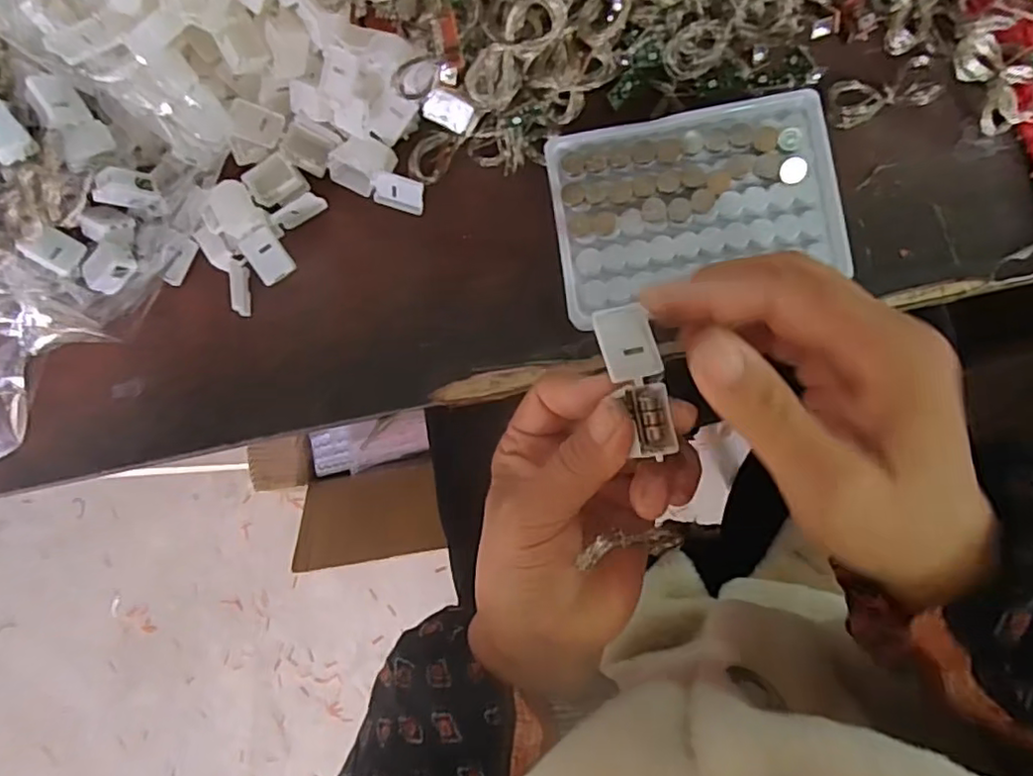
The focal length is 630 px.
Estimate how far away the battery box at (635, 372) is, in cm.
22.2
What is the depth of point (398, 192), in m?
0.334
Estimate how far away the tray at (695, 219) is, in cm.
30.0
